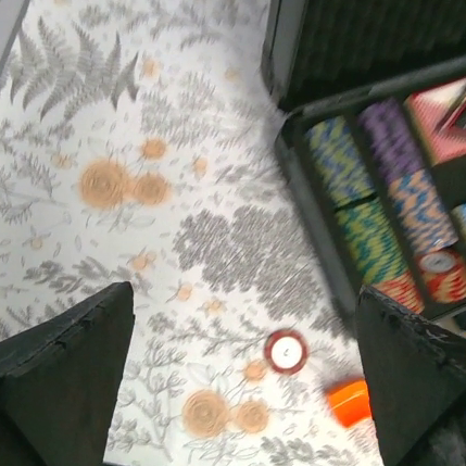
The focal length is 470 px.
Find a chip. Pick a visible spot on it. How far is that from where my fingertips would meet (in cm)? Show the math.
Where the fingertips would meet: pixel (241, 292), depth ≈ 14.9 cm
Chip: pixel (287, 350), depth ≈ 41.7 cm
Ahead = object depth - fingertip depth = 41.7 - 14.9 = 26.8 cm
Right of the fingertips ≈ 3.7 cm
Down from the fingertips ≈ 8.6 cm
Distance = √(ahead² + right² + down²) = √(26.8² + 3.7² + 8.6²) = 28.4 cm
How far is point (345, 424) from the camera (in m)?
0.408
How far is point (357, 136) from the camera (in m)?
0.404
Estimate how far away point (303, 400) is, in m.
0.414
